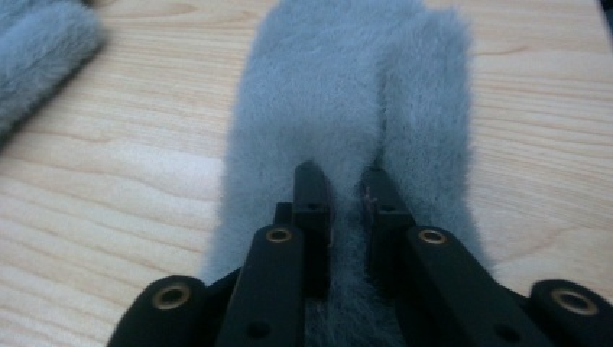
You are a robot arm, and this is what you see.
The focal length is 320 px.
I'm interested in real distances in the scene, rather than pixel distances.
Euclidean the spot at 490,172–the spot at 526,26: 0.101 m
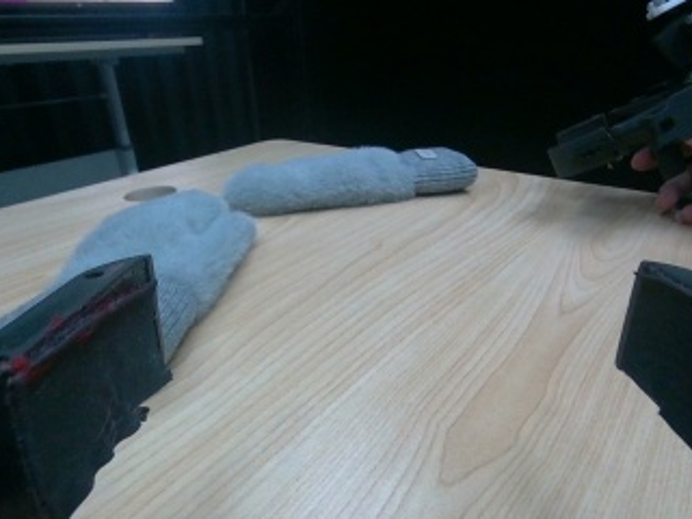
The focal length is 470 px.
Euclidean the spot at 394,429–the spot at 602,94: 0.531 m
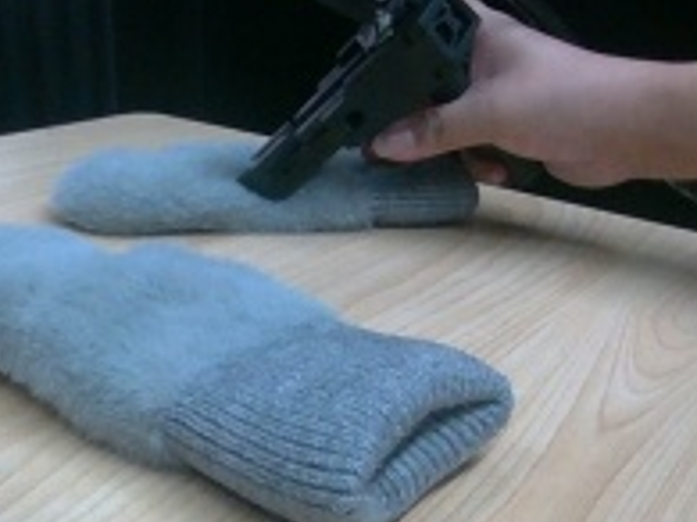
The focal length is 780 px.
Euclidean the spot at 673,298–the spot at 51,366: 0.271 m
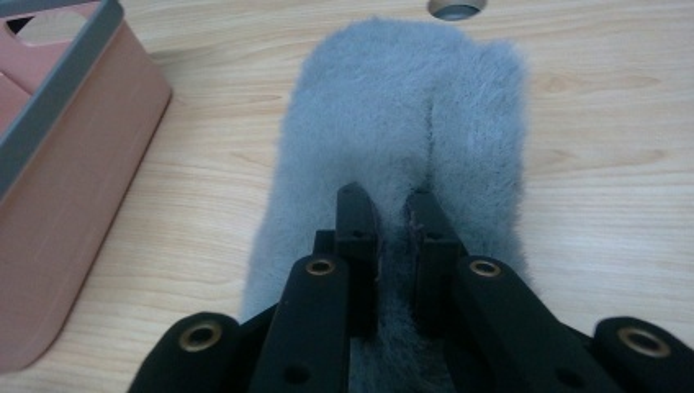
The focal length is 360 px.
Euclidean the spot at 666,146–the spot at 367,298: 0.222 m
